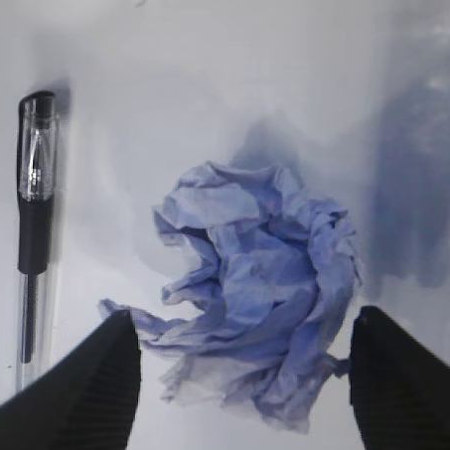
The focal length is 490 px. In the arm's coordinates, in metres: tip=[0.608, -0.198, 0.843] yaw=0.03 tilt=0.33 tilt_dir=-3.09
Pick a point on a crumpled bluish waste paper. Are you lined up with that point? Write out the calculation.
Crumpled bluish waste paper: pixel (258, 293)
Going straight down, the gripper lands at: (240, 321)
Gap right in the picture ≈ 0.004 m
Gap up in the picture ≈ 0.010 m
Picture right, in the arm's axes = (cos(yaw), sin(yaw)) = (cos(0.03), sin(0.03)) = (1.000, 0.030)
Picture up, in the arm's axes = (-sin(yaw), cos(yaw)) = (-0.030, 1.000)
Move = gap right × picture right + gap up × picture up = 0.004 × (1.000, 0.030) + 0.010 × (-0.030, 1.000) = (0.004, 0.010) m
Target = tip + move = (0.608, -0.198) + (0.004, 0.010) = (0.612, -0.188) m
Length of the move = √(0.004² + 0.010²) = 0.011 m
Lined up (within 0.02 m)? 0.011 < 0.02, so yes
